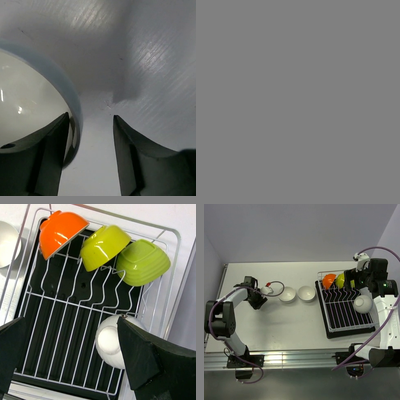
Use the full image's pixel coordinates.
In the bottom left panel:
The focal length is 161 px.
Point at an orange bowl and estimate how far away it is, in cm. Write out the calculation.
Location: (63, 230)
Opposite edges: (39, 246), (76, 214)
Apparent span = sqrt((76 - 39)^2 + (246 - 214)^2) = 49 px
True span ≈ 9.4 cm
Depth = focal length * true span / apparent span = 161 * 9.4 / 49 = 30.9 cm
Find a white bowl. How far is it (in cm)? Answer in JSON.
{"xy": [110, 341], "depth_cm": 30.6}
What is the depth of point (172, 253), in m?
0.457
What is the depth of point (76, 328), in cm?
38.5
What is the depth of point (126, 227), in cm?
45.5
